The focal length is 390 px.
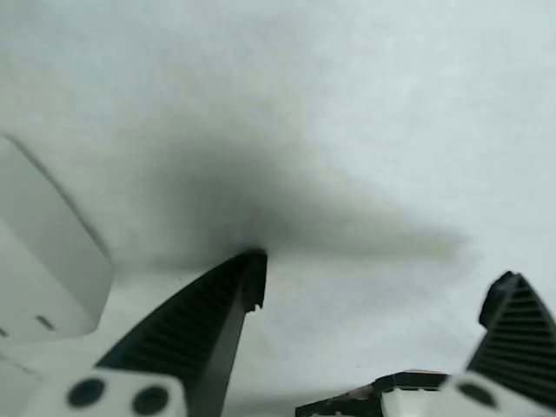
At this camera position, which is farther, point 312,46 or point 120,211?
point 120,211

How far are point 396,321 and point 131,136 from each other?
125mm

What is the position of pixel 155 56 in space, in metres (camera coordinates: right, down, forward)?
(-0.018, -0.023, 0.062)

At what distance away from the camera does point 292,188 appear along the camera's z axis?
0.088 m

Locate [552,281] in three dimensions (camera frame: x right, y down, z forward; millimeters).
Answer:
(97, 27, 137)

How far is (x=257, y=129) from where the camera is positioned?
0.244 ft

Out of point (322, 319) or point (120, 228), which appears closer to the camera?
point (120, 228)

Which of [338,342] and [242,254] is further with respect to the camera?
[338,342]

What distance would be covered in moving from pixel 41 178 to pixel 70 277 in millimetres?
21

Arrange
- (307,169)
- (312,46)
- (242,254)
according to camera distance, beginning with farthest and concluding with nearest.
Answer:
(242,254)
(307,169)
(312,46)

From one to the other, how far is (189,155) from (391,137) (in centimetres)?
4.0

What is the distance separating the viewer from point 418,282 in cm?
13.0

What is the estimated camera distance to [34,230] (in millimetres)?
75

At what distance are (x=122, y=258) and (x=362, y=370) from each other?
149 mm

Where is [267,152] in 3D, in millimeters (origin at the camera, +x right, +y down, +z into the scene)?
(-1, -10, 79)

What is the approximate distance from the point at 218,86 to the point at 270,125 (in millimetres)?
13

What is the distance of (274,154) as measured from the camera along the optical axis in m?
0.080

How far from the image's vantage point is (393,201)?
3.74 inches

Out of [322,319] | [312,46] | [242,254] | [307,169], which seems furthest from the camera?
[322,319]

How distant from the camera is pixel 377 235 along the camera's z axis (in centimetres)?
10.6

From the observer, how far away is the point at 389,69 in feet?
0.217

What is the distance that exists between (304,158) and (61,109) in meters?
0.046

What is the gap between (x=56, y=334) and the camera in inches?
3.55
